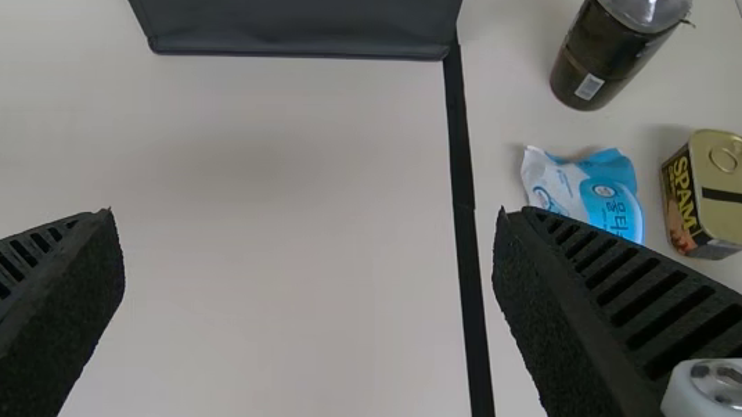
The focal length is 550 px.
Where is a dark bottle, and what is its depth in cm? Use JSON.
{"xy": [619, 24], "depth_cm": 43.0}
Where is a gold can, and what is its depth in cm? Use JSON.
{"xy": [716, 196], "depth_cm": 44.2}
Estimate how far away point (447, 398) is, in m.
0.411
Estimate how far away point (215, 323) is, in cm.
43.1
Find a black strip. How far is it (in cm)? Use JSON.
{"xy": [468, 272], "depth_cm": 45.5}
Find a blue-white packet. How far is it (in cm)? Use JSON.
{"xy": [584, 190], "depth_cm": 43.2}
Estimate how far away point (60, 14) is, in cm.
56.4
